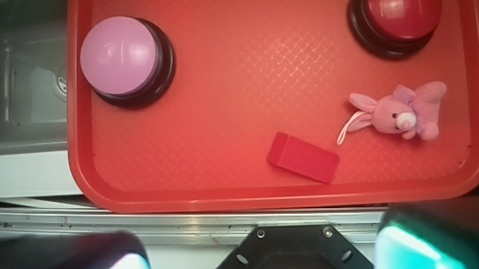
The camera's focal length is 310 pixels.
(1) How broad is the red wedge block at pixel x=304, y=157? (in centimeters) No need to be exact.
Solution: 3 cm.
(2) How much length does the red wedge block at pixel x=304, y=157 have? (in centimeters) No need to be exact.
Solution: 6 cm.
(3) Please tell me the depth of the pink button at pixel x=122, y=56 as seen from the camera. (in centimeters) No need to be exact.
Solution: 26 cm.
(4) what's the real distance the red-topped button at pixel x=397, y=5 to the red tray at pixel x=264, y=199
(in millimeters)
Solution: 211 mm.
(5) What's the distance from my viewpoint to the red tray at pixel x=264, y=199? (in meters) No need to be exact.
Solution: 0.28 m.
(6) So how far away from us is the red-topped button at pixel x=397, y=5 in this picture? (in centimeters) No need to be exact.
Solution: 26 cm.
